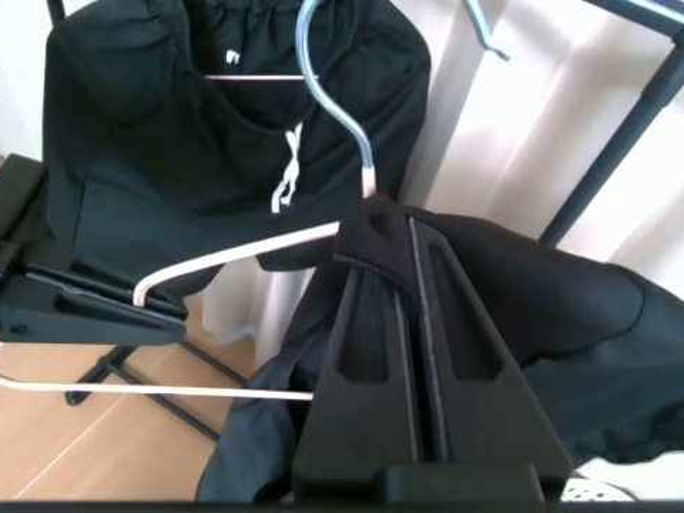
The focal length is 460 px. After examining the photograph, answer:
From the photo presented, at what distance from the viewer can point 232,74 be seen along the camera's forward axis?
52.5 cm

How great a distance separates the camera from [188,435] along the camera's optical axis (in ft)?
3.58

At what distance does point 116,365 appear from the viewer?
1.16 metres

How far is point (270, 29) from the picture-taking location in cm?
50.5

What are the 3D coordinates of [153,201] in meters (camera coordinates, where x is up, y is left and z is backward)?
(0.071, 0.239, -0.594)

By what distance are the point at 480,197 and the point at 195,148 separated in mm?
417

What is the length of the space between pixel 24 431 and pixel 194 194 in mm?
801

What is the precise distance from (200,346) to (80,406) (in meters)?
0.31

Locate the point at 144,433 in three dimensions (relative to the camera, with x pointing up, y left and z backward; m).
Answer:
(-0.404, 0.449, -1.068)

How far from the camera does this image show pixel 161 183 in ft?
1.88

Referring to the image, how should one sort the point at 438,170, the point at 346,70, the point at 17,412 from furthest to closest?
the point at 17,412 → the point at 438,170 → the point at 346,70

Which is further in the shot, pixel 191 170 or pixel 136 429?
pixel 136 429

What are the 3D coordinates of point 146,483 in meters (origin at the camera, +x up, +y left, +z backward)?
(-0.489, 0.421, -1.007)

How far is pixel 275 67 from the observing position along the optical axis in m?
0.53

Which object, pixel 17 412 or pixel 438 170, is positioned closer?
pixel 438 170

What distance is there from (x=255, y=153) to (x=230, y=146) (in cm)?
3.1

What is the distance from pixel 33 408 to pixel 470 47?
3.753 ft

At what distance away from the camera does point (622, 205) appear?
62.6 centimetres

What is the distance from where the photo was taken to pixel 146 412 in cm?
109.9

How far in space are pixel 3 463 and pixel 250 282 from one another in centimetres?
63.0

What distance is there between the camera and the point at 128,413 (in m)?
1.09

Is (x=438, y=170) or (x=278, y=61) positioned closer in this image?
(x=278, y=61)

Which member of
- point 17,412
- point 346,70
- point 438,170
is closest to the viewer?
point 346,70
